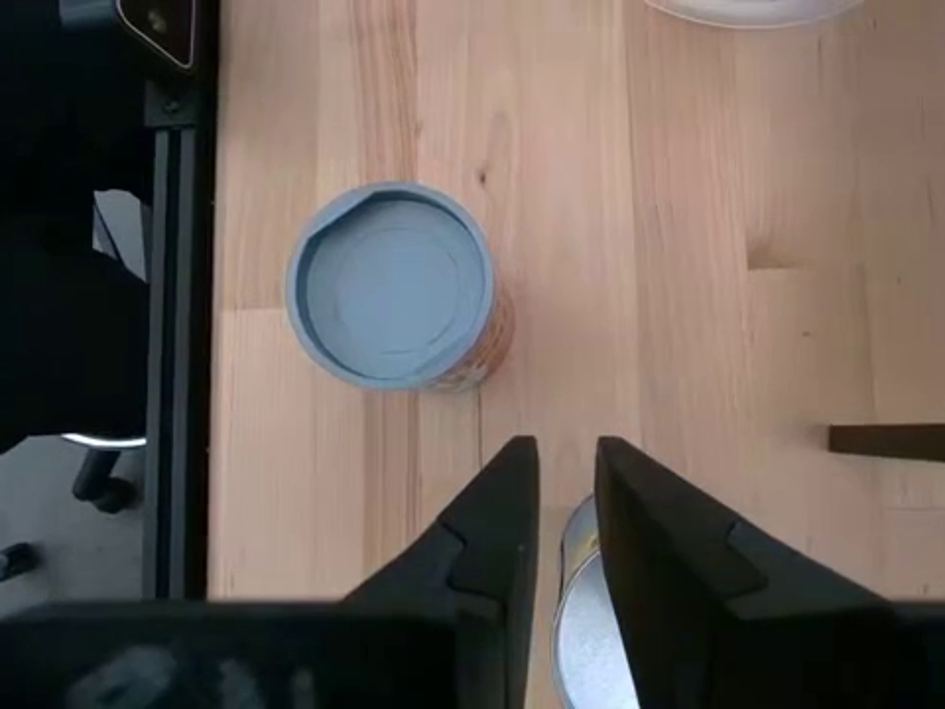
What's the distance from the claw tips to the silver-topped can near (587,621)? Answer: The gap is 0.08 meters.
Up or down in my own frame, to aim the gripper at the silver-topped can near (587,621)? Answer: Shift down.
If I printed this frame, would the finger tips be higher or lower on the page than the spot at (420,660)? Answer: In the frame, the finger tips appear higher than the spot at (420,660).
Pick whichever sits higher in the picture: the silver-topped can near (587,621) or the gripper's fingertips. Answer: The gripper's fingertips are higher in the picture.
